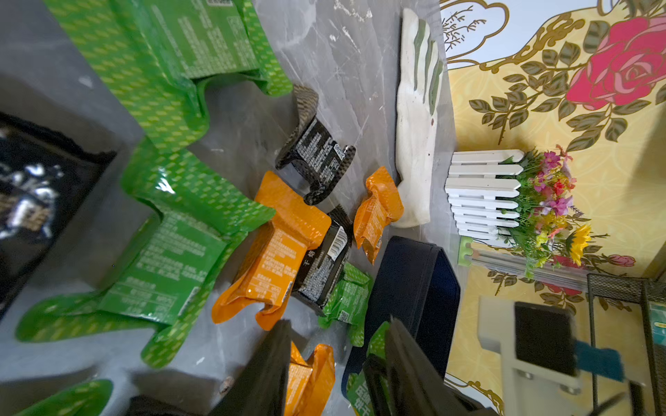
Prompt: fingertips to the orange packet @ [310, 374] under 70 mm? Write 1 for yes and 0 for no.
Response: 0

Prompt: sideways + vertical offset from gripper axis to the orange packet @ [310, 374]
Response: 19 mm left, 110 mm down

